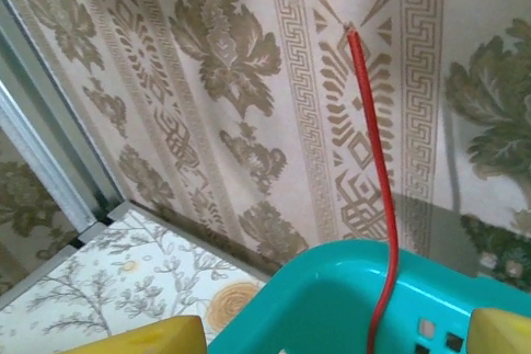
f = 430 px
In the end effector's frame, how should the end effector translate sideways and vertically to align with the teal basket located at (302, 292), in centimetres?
1.1 cm left, then 3.5 cm down.
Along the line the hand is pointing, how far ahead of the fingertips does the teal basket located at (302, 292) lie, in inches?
Approximately 2.1 in.
